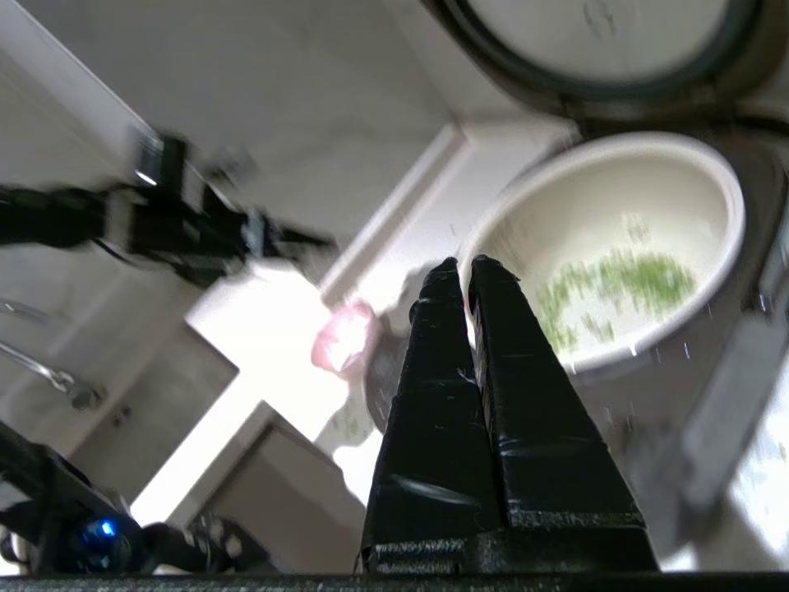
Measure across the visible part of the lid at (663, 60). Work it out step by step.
Real size: about 25.3 cm
Edge pixels: (474, 60), (781, 60)
Apparent size = 781 - 474 = 307 px
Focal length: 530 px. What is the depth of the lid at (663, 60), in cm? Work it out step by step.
Depth = focal length * real size / apparent size = 530 * 25.3 / 307 = 43.7 cm
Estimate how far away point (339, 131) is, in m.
0.86
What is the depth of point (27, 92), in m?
0.99
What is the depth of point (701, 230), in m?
0.46
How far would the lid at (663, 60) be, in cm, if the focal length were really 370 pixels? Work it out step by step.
Depth = focal length * real size / apparent size = 370 * 25.3 / 307 = 30.5 cm
